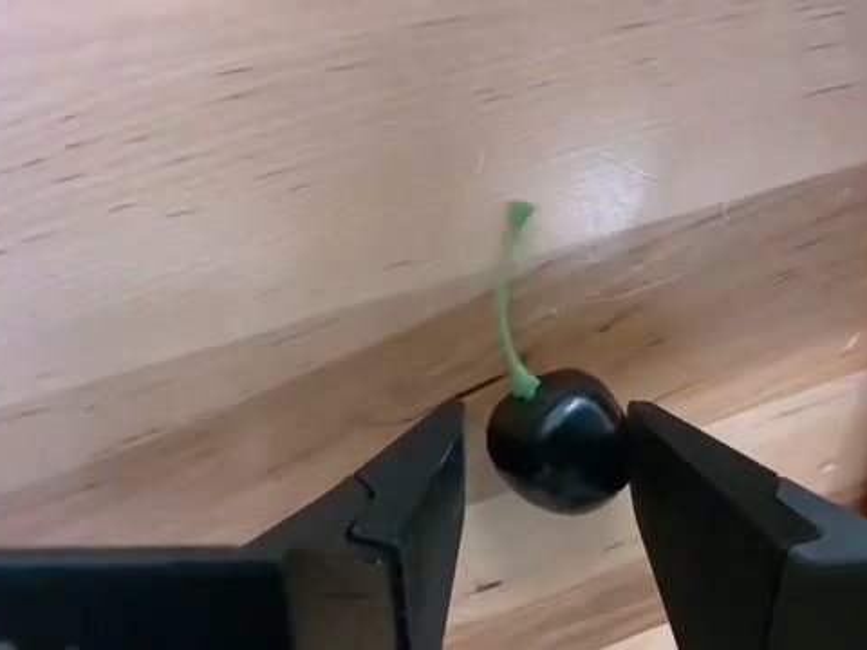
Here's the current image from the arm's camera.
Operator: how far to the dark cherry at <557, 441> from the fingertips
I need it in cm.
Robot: 0.8 cm
